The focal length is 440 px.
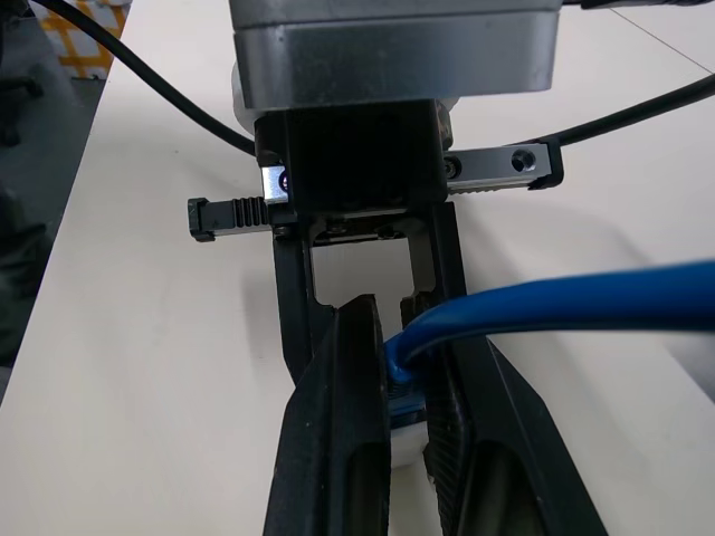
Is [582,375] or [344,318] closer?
[344,318]

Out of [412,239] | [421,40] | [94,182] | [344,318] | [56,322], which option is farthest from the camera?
[94,182]

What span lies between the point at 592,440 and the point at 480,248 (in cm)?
8.5

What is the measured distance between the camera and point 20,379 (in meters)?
0.156

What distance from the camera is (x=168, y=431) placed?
0.142 metres

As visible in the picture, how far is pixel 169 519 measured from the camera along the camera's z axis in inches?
4.96

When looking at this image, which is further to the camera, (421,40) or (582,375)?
(582,375)

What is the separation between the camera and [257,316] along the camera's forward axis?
0.170 meters

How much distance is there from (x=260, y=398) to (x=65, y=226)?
135mm

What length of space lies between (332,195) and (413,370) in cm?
4.4

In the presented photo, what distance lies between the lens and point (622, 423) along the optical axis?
14.2 centimetres

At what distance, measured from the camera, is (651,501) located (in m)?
0.127

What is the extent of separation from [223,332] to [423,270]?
0.085m

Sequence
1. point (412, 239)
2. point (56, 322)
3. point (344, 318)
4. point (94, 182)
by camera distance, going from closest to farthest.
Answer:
point (344, 318) < point (412, 239) < point (56, 322) < point (94, 182)

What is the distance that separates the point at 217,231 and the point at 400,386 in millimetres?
76

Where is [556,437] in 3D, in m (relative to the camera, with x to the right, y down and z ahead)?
(0.029, 0.024, 0.062)

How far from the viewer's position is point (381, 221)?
0.407 feet

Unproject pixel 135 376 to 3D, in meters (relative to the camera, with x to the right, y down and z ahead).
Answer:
(-0.077, 0.039, 0.155)

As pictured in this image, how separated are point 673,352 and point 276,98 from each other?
6.68 inches

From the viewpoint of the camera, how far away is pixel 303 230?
11.5 cm

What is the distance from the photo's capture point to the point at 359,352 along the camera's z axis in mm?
73

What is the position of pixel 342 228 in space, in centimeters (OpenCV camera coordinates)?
(-0.3, -1.1, 11.9)
